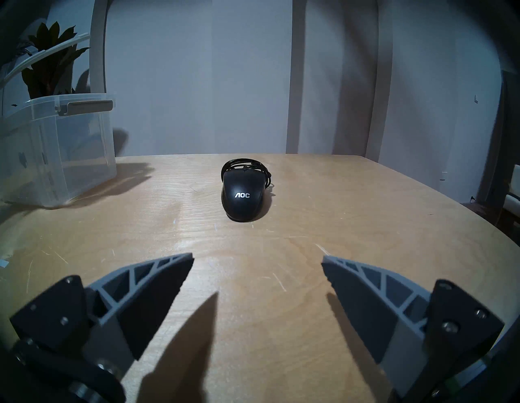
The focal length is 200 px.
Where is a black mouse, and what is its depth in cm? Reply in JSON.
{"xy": [246, 178], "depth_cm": 25.1}
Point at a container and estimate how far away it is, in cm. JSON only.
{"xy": [67, 161], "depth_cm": 25.1}
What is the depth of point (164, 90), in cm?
128.8
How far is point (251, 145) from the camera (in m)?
1.361
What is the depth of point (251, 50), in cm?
112.1
